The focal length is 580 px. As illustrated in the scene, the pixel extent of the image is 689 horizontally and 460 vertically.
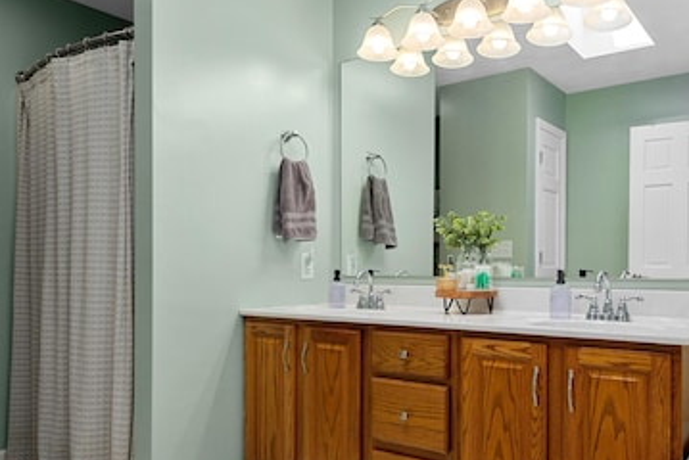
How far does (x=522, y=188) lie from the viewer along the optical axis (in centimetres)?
246

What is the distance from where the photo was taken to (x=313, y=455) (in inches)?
94.2

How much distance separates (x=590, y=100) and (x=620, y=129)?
182mm

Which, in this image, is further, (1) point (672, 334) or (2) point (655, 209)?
(2) point (655, 209)

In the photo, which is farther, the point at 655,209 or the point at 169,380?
the point at 169,380

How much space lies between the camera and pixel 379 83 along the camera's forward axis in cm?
308

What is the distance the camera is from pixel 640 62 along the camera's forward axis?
2.14 metres

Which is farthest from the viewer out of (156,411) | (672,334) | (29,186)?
(29,186)

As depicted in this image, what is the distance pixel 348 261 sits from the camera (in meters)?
3.11

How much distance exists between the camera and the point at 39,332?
324cm

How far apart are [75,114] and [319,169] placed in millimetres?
1120

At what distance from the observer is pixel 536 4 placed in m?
2.27

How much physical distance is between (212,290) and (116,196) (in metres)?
0.58

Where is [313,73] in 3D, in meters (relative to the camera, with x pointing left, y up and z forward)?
(0.13, 0.81, 3.18)

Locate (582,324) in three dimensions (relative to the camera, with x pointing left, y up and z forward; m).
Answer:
(-0.80, -0.32, 1.82)

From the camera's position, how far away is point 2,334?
3444 millimetres

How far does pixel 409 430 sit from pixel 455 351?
1.18 ft

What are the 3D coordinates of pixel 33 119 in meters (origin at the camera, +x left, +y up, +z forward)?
(1.55, 0.54, 3.35)

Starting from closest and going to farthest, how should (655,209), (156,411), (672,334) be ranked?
1. (672,334)
2. (655,209)
3. (156,411)

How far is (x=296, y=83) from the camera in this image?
3.08 meters

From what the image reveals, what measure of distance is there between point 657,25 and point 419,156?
46.8 inches

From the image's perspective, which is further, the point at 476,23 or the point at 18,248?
the point at 18,248

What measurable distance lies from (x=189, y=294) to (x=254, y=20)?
132 centimetres
